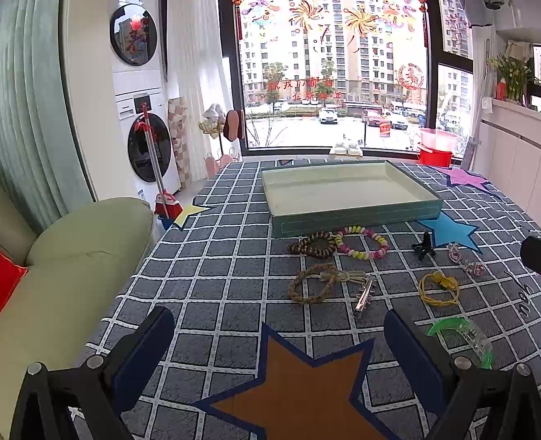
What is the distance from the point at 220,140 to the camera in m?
1.981

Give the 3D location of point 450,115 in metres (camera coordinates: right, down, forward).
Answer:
(1.654, -1.012, 1.746)

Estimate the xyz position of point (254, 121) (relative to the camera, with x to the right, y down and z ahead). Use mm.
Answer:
(-152, -906, 2188)

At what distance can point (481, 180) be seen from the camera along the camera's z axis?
51.7 centimetres

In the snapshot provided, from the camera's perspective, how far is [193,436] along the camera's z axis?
4.98 inches

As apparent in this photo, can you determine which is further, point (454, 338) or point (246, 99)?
point (246, 99)

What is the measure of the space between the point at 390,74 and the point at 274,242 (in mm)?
2179

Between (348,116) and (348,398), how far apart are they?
224.7cm

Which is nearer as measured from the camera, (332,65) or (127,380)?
(127,380)

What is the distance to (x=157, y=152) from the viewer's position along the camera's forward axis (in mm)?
1657

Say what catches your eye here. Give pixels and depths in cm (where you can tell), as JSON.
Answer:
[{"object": "pale green sofa", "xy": [51, 267]}, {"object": "green bangle", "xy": [462, 340]}, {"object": "pastel bead bracelet", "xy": [362, 243]}, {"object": "metal clip", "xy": [364, 298], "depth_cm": 23.1}, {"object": "brown coil band", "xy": [312, 245]}, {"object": "yellow hair tie", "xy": [439, 288]}]

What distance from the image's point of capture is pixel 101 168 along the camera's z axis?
0.858 m

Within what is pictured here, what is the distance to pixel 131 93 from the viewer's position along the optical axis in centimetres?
127.8

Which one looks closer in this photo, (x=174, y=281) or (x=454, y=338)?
(x=454, y=338)

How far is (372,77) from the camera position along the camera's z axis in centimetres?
179.6

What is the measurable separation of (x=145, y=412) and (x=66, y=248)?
1.993 feet

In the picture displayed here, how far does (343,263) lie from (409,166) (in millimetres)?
454

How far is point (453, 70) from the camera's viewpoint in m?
1.517
